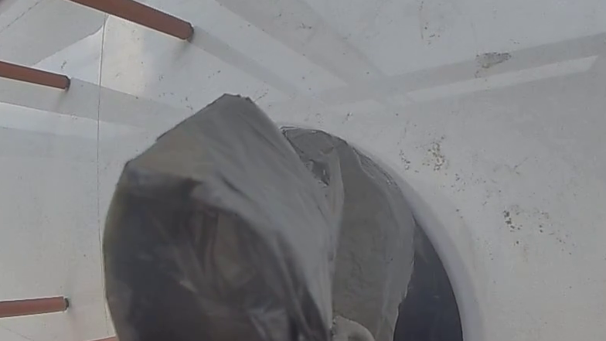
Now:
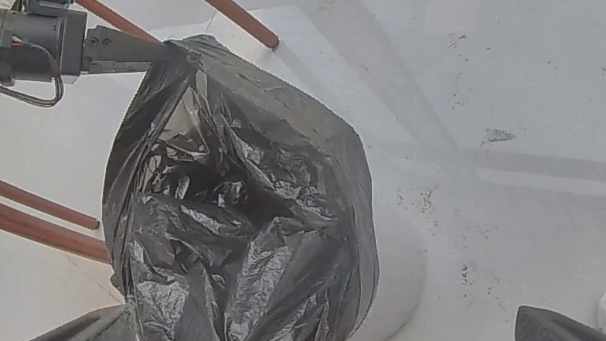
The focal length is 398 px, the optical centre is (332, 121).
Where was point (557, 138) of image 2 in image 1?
[556, 44]
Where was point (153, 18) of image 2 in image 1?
[35, 49]
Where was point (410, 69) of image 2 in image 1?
[362, 13]
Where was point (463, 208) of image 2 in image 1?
[481, 150]
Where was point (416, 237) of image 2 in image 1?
[440, 199]
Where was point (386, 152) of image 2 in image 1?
[370, 116]
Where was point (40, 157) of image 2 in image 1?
out of view
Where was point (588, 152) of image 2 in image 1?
[593, 49]
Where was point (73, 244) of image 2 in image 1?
out of view
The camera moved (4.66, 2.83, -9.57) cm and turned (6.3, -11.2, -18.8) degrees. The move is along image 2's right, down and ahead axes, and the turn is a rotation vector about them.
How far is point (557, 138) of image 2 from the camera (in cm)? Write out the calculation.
In image 1: (556, 44)
Lens distortion: too large to triangulate
Depth by eye ≈ 41.6 cm
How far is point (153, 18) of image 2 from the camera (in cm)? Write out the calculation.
In image 1: (35, 49)
Lens distortion: too large to triangulate
Depth by eye ≈ 102.0 cm
